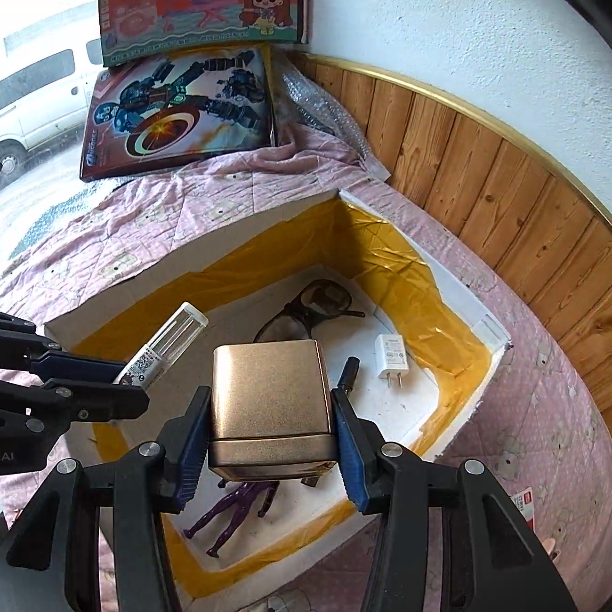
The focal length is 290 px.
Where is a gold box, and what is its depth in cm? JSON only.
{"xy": [270, 391], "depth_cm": 10.6}
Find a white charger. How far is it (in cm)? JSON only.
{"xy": [390, 356], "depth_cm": 27.6}
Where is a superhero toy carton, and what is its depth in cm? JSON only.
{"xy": [181, 108], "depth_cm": 46.9}
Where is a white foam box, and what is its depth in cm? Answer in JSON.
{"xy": [195, 254], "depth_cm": 23.2}
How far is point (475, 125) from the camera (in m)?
0.291
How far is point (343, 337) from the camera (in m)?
0.310
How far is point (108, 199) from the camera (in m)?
0.456
